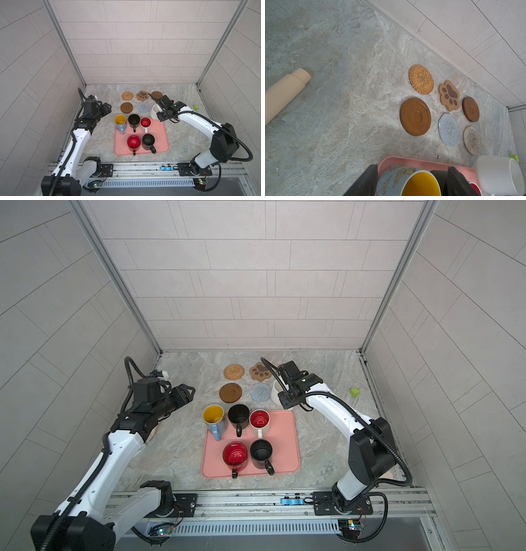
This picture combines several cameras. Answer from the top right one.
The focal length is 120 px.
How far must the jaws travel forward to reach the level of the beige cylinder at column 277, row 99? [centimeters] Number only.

12.1

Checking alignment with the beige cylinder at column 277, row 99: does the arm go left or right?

left

